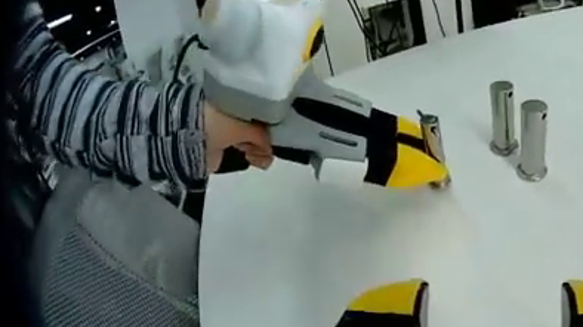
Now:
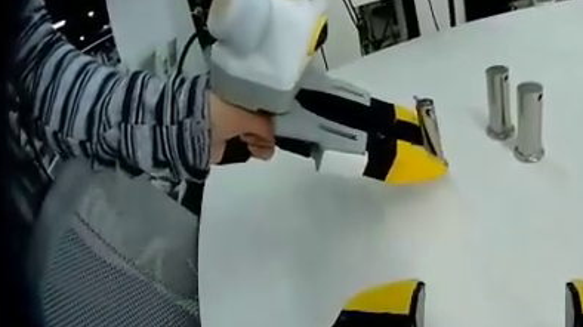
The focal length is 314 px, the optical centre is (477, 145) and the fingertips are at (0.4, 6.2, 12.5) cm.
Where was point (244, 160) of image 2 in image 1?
[243, 168]
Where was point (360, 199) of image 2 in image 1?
[361, 210]
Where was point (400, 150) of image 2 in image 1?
[401, 154]
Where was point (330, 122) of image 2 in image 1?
[330, 128]
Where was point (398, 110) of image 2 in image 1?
[401, 122]
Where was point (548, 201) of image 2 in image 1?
[549, 221]
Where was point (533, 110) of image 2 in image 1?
[537, 128]
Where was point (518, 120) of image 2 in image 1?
[522, 137]
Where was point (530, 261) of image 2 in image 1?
[530, 279]
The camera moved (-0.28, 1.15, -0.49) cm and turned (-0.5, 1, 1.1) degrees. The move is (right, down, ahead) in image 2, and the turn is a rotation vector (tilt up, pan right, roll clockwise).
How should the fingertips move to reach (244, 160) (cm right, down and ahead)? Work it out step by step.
In image 1: (243, 168)
Lens distortion: too large to triangulate
Estimated depth ~ 18.7 cm
Right of the camera ~ -17.4 cm
Down from the camera ~ 1.1 cm
Offset = (right, down, depth) - fingertips = (-17.4, 1.1, 18.7) - (0.4, 6.2, 12.5) = (-17.8, -5.1, 6.2) cm
Between the fingers? no
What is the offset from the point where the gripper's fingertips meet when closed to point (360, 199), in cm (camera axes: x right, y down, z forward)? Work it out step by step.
In image 1: (361, 210)
Lens distortion: too large to triangulate
Estimated depth ~ 24.0 cm
Right of the camera ~ -9.5 cm
Down from the camera ~ 4.4 cm
Offset = (right, down, depth) - fingertips = (-9.5, 4.4, 24.0) - (0.4, 6.2, 12.5) = (-9.9, -1.8, 11.5) cm
Between the fingers? no
